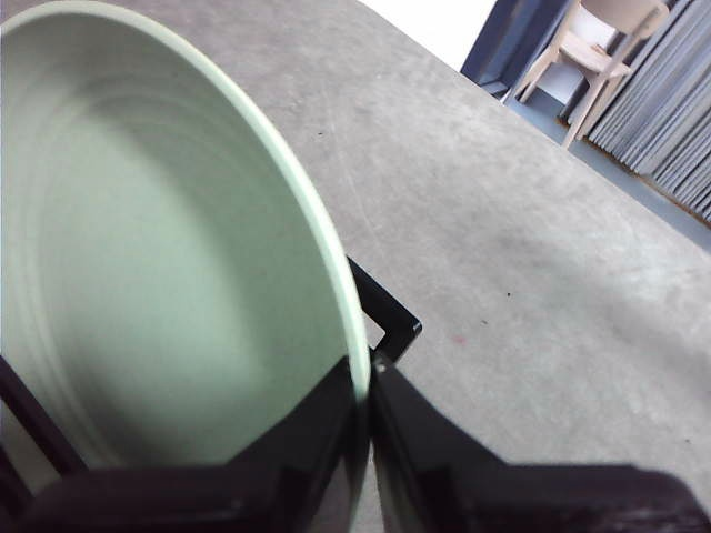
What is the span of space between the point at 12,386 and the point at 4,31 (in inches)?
4.69

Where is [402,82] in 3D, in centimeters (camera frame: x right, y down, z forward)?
(5.3, -25.3, 69.1)

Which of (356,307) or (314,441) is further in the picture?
(356,307)

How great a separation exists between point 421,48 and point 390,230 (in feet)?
1.592

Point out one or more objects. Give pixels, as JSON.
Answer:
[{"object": "chair", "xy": [600, 46]}]

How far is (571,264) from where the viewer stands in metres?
0.530

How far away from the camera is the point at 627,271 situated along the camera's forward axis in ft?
1.856

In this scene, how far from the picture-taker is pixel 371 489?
28.2cm

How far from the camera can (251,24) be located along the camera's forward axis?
0.637m

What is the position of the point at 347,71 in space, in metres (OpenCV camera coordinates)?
(-0.022, -0.252, 0.649)

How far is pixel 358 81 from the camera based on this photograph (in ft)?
2.104

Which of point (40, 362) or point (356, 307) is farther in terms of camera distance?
point (40, 362)

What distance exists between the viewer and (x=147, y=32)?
0.123 meters

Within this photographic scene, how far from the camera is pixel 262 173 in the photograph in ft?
0.435

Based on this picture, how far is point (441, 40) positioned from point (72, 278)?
1.225 metres

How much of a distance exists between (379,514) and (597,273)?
0.379 m

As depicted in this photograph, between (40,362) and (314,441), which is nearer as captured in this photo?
(314,441)

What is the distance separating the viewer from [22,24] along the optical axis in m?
0.137
